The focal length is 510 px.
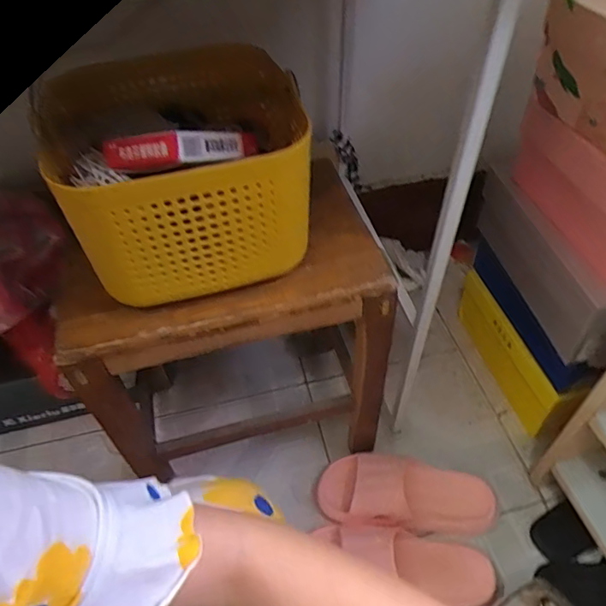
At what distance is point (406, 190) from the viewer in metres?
1.014

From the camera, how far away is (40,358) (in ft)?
2.606

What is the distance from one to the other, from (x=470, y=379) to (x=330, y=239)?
0.512m

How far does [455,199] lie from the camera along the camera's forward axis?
0.501m

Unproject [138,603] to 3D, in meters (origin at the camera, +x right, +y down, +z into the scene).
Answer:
(-0.091, 0.166, 0.279)

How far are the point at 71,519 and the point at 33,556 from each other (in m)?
0.026

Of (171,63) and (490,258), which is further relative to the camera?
(490,258)

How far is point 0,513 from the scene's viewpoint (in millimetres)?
236

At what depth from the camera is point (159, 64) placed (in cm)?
53.1

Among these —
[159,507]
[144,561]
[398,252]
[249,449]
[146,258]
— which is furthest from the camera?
[398,252]

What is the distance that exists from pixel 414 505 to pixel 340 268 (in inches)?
15.96

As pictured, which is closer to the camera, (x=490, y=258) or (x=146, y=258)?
(x=146, y=258)

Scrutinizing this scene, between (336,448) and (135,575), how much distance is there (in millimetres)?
589

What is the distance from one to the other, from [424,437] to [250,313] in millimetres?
510

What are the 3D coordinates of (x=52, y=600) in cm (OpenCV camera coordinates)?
(-12.4, 14.7, 25.0)

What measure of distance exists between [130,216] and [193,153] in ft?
0.237

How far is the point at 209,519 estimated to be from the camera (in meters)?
0.335

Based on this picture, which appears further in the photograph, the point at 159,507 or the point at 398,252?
the point at 398,252

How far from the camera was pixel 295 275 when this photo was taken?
21.40 inches

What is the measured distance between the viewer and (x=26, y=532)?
243mm

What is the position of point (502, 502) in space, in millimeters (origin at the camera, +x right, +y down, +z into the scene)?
(310, 309, 784)

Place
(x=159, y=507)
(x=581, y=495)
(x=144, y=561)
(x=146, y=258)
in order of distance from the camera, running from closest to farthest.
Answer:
(x=144, y=561)
(x=159, y=507)
(x=146, y=258)
(x=581, y=495)

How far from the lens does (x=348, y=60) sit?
2.382 ft
